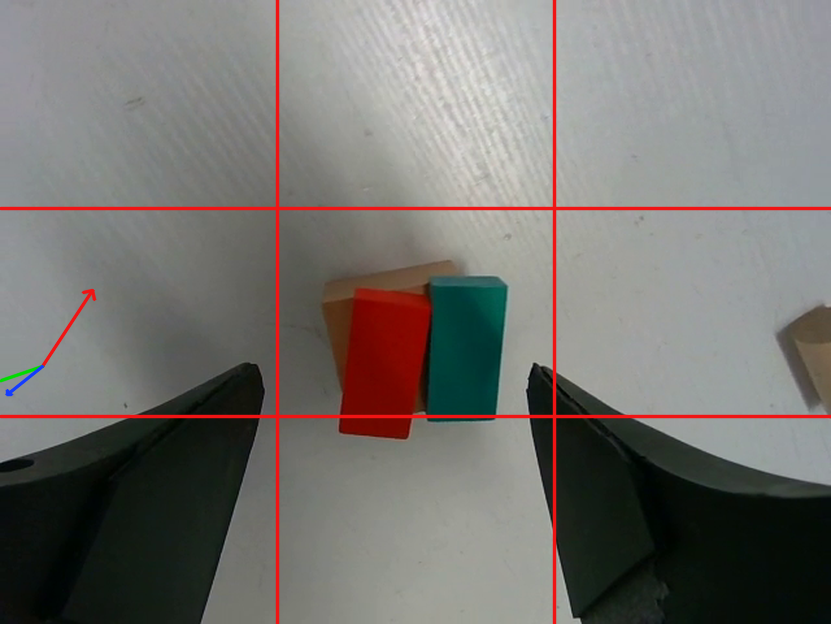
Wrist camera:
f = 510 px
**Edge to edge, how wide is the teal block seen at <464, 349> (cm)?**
about 2.5 cm

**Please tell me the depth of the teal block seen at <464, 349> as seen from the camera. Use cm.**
about 17.1 cm

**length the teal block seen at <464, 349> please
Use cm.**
about 5.0 cm

